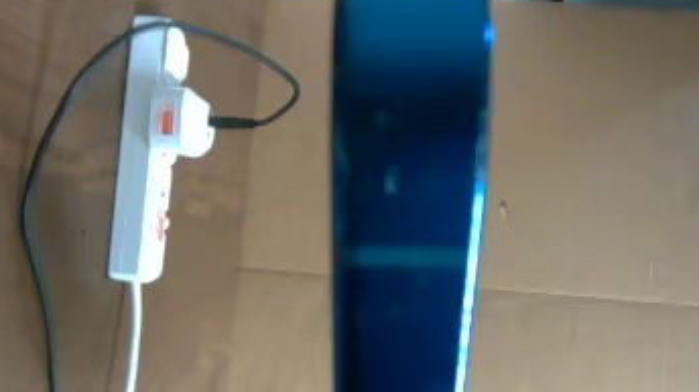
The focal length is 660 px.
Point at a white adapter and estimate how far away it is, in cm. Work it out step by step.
Location: (169, 133)
Edge pixels: (152, 278), (177, 31)
Apparent span = √((177 - 152)² + (278 - 31)²) = 248 px
Actual span ≈ 19.6 cm
Depth = focal length × actual span / apparent span = 660 × 19.6 / 248 = 52.2 cm
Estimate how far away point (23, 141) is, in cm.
37.4
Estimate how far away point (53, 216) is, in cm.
41.7
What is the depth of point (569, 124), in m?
0.908
